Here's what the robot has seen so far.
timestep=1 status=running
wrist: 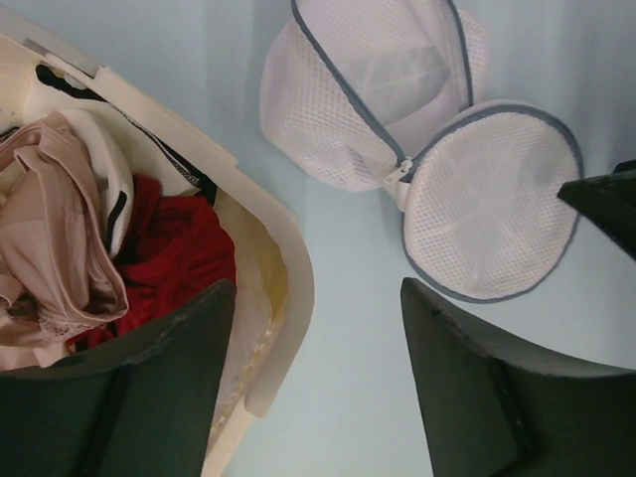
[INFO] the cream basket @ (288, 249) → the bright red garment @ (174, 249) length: 134mm
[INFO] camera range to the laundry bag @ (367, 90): 320mm
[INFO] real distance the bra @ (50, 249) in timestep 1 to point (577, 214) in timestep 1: 395mm
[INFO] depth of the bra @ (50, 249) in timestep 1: 237mm
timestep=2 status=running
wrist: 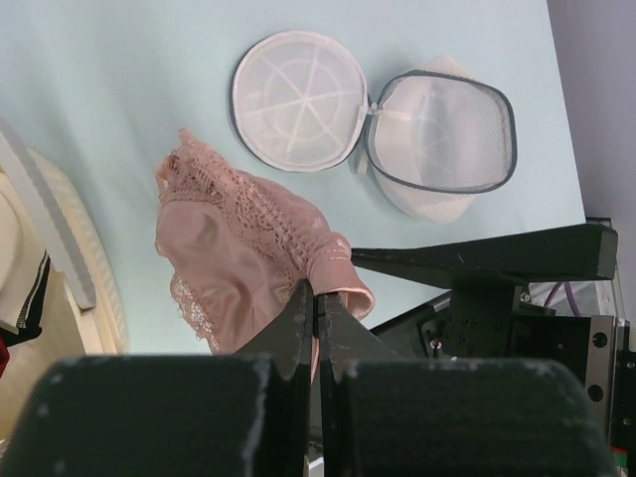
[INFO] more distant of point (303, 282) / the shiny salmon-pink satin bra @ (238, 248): the shiny salmon-pink satin bra @ (238, 248)
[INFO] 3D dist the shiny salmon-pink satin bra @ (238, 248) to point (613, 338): 156mm
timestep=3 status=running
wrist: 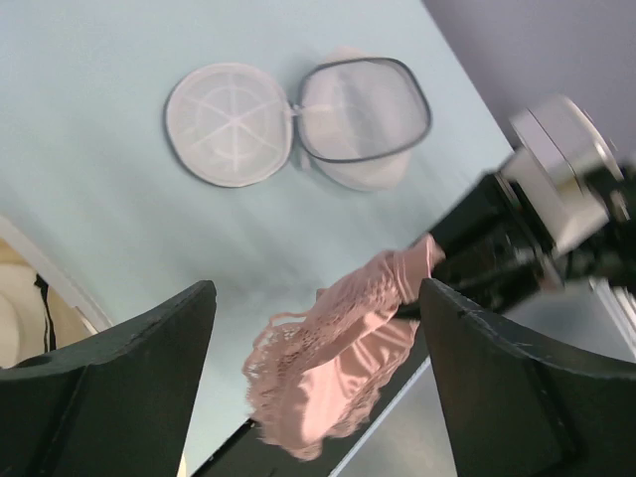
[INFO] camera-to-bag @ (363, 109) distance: 551mm
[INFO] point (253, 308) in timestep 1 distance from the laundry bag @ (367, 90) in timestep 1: 207mm
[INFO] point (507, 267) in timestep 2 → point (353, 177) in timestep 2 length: 327mm
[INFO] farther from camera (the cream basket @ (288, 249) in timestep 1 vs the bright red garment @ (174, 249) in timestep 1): the bright red garment
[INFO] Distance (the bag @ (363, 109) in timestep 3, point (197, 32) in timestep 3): 240mm
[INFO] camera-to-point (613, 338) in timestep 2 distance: 148mm
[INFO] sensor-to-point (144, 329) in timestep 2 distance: 406mm
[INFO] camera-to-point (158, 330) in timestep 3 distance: 97mm
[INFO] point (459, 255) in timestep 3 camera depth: 226mm
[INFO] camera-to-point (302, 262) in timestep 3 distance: 509mm
